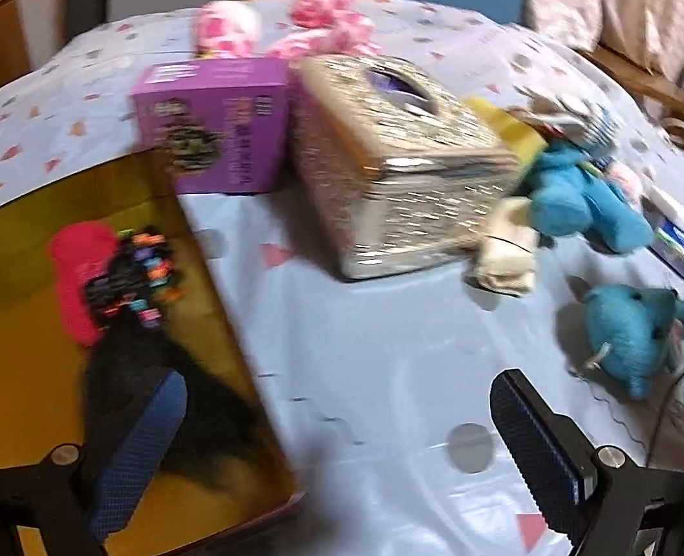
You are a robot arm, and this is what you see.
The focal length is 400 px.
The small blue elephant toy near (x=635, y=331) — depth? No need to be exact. ~21cm
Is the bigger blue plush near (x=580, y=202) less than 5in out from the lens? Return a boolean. false
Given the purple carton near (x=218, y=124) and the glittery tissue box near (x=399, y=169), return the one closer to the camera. the glittery tissue box
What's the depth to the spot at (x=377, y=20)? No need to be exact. ~67cm
